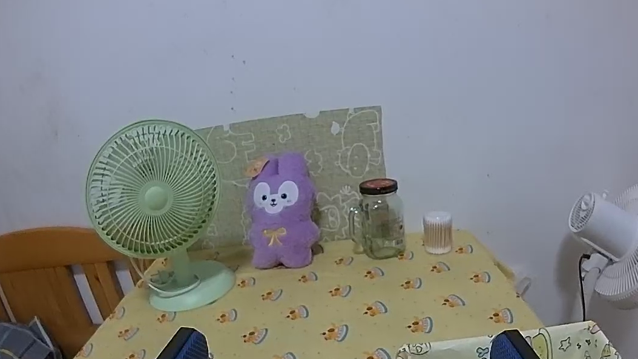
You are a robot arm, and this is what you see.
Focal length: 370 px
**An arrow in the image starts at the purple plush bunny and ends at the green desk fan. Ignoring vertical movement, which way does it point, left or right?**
left

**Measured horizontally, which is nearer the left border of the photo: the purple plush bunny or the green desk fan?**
the green desk fan

